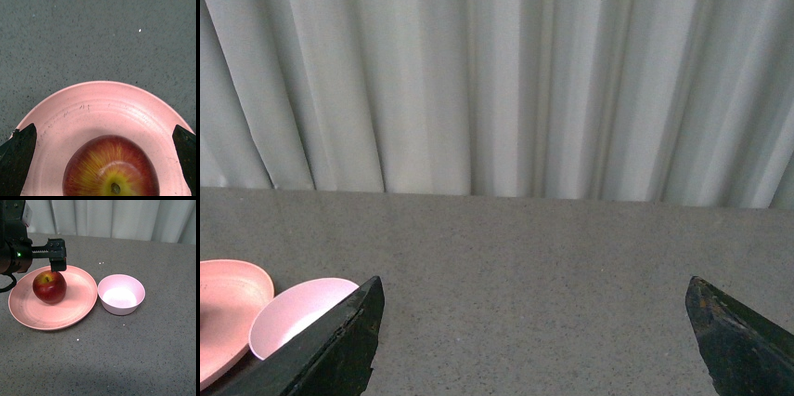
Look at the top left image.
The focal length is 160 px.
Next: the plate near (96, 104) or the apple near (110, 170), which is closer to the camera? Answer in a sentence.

Pretty sure it's the apple.

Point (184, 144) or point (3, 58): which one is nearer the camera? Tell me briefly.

Going with point (184, 144).

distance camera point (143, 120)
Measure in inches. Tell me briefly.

8.4 inches from the camera.

